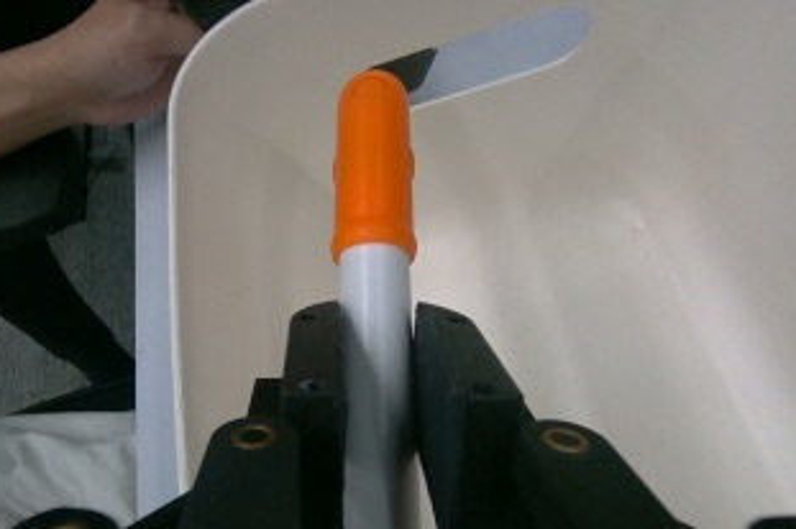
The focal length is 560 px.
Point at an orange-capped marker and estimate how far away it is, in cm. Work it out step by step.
Pixel: (372, 164)
Edge pixels: (336, 166), (413, 164)
Apparent size = √((413 − 336)² + (166 − 164)²) = 77 px
Real size ≈ 1.8 cm
Depth = focal length × real size / apparent size = 560 × 1.8 / 77 = 13.1 cm
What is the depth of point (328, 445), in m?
0.074
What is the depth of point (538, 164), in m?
0.244
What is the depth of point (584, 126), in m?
0.226
